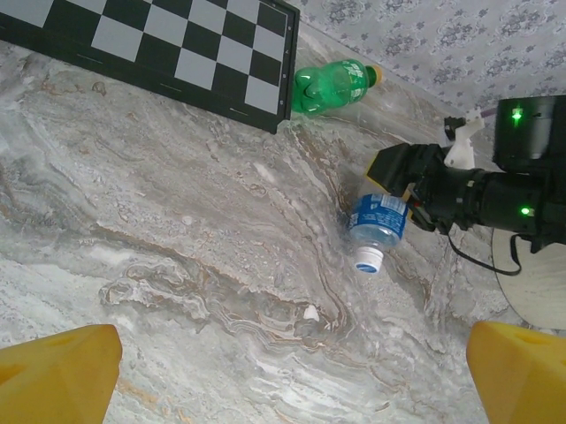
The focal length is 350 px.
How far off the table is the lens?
36.7 cm
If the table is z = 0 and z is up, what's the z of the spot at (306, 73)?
5.3 cm
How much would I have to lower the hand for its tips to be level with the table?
27.9 cm
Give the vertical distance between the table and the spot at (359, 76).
6.2 cm
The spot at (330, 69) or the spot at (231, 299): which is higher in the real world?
The spot at (330, 69)
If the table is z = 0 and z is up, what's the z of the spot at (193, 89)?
3.5 cm
